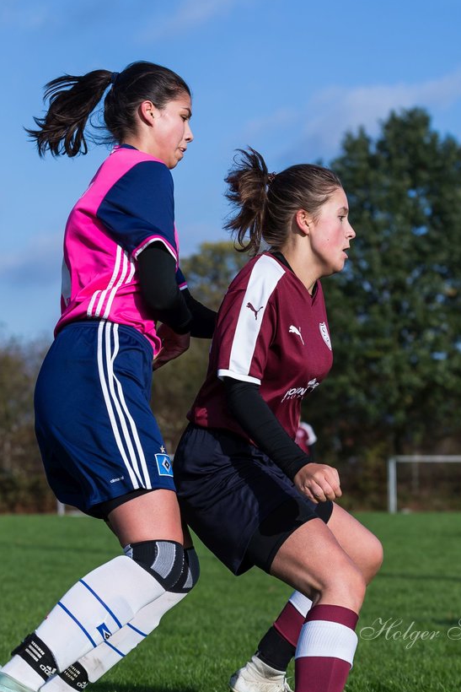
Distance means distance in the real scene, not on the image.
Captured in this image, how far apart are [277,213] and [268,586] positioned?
24.4 feet

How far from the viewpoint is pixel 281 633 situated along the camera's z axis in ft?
13.4

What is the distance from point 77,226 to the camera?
3406mm

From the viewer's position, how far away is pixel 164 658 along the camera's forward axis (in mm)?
5736

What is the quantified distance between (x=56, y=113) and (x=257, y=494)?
1572 millimetres

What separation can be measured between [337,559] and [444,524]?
2009 cm

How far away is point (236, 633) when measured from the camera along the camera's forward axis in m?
6.79

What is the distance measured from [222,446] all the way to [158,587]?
549 millimetres

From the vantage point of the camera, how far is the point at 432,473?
32.9 m

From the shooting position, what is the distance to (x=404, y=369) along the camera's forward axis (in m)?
34.2

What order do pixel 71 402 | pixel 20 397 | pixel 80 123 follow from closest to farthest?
pixel 71 402 < pixel 80 123 < pixel 20 397

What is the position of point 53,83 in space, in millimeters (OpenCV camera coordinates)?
(-654, -970, 3887)

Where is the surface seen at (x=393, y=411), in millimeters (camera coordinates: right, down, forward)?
(5473, 2185, 34846)

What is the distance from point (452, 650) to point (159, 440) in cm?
355

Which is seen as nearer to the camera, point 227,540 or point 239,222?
point 227,540

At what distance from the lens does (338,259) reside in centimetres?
373

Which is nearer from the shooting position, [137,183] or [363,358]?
[137,183]

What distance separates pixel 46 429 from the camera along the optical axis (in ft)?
10.7

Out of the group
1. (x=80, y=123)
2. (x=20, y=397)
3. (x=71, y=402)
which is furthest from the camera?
(x=20, y=397)

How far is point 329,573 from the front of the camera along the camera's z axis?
3259 millimetres

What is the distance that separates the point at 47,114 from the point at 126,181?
65cm

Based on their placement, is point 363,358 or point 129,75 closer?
point 129,75

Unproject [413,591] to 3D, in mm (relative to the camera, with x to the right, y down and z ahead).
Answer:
(1651, 2217, 9372)
